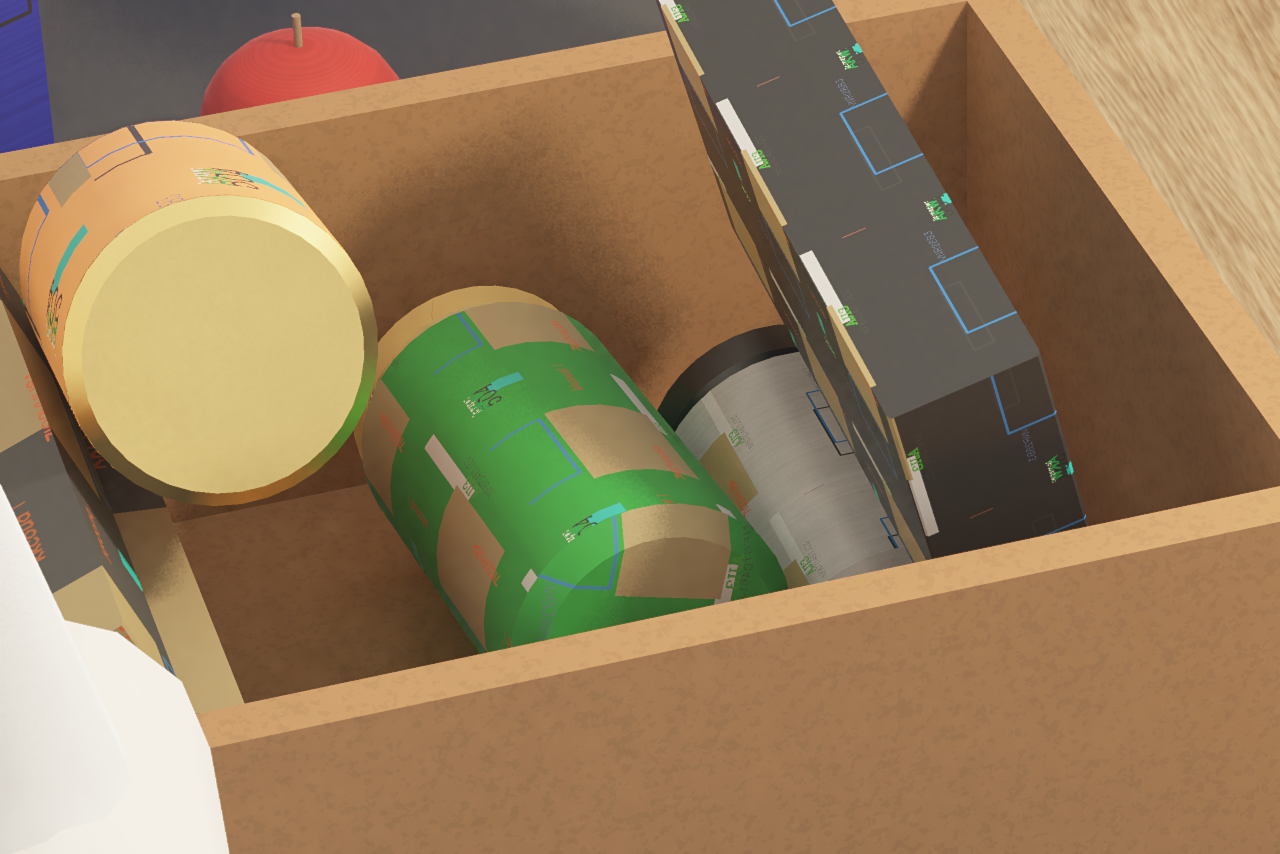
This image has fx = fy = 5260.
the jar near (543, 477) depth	127 centimetres
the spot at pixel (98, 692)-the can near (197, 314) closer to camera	the spot at pixel (98, 692)
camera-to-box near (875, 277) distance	123 centimetres
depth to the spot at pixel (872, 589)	119 centimetres
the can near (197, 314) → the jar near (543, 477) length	10 centimetres
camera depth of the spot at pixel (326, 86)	151 centimetres
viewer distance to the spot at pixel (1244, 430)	126 centimetres
